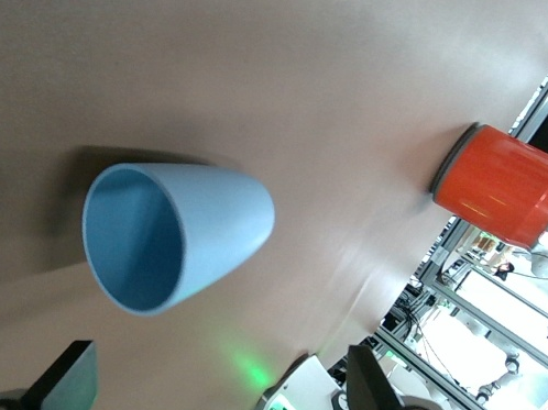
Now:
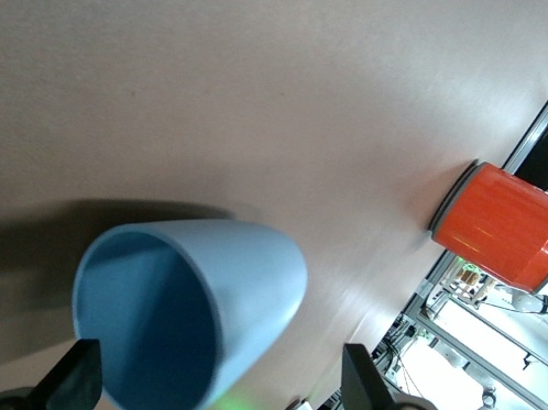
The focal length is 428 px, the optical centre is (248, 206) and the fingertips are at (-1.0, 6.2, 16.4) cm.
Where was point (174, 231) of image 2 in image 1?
[160, 172]
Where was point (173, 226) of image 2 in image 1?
[160, 168]
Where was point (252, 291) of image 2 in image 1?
[220, 229]
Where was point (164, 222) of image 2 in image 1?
[153, 164]
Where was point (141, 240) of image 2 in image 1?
[135, 176]
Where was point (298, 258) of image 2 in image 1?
[267, 204]
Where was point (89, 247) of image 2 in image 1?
[93, 181]
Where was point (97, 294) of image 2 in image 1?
[102, 221]
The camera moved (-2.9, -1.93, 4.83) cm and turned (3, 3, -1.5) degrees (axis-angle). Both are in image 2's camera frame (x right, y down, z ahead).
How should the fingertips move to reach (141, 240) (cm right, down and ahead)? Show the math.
Match in image 1: (135, 176)
Lens distortion: small
Corrected for the turn = (135, 176) rotated by (-3, -3, 1.5) degrees = (112, 195)
Disparity in y = 195 - 240 = -45 px
Pixels from centre = 195 - 206 = -11 px
Depth = (focal length × move down - pixels from centre × move ahead) / disparity = (428 × (-1.93) - (-11) × 4.83) / (-45) = (-826.04 - (-53.13)) / (-45) = -772.91 / (-45) = 17.2 cm
Right of the camera = (x - centre x) × depth / focal length = (141 - 248) × 17.2 / 428 = -4.3 cm
Down from the camera = (y - centre y) × depth / focal length = (240 - 206) × 17.2 / 428 = 1.4 cm
From the fingertips = (right, down, depth) - fingertips = (-4.3, 1.4, 17.2) - (-1.0, 6.2, 16.4) = (-3.3, -4.8, 0.8) cm
Between the fingers? no
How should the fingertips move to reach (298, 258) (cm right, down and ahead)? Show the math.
Match in image 1: (267, 204)
Lens distortion: small
Corrected for the turn = (267, 204) rotated by (-3, -3, 1.5) degrees = (244, 227)
Disparity in x = 244 - 298 = -54 px
Pixels from centre = 244 - 248 = -4 px
Depth = (focal length × move right - pixels from centre × move ahead) / disparity = (428 × (-2.9) - (-4) × 4.83) / (-54) = (-1241.2 - (-19.32)) / (-54) = -1221.88 / (-54) = 22.6 cm
Right of the camera = (x - centre x) × depth / focal length = (298 - 248) × 22.6 / 428 = 2.6 cm
Down from the camera = (y - centre y) × depth / focal length = (258 - 206) × 22.6 / 428 = 2.7 cm
From the fingertips = (right, down, depth) - fingertips = (2.6, 2.7, 22.6) - (-1.0, 6.2, 16.4) = (3.6, -3.5, 6.2) cm
Between the fingers? no
